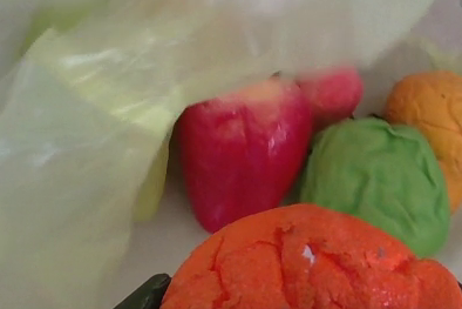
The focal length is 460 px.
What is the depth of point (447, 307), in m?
0.081
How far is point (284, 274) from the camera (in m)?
0.082
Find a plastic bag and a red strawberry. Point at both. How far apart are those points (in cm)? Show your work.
Plastic bag: at (35, 170), depth: about 18.0 cm
Red strawberry: at (244, 140), depth: about 18.5 cm
Gap across the image: about 8.3 cm
Depth gap = 18.5 - 18.0 = 0.5 cm
Distance = sqrt(gap across the image^2 + depth gap^2) = sqrt(8.3^2 + 0.5^2) = 8.3 cm
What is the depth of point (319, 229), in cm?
8.9
